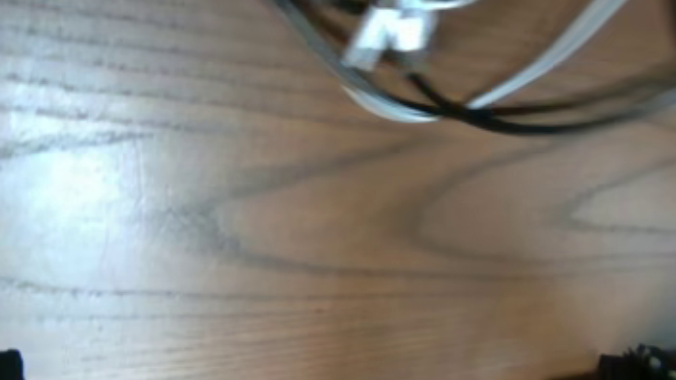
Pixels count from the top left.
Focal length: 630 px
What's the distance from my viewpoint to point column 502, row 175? 29.1 cm
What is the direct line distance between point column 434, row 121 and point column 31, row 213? 15.5 cm
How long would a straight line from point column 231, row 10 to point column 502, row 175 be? 15.5 cm
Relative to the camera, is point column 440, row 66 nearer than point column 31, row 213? nope
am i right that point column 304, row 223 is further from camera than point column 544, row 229 nope
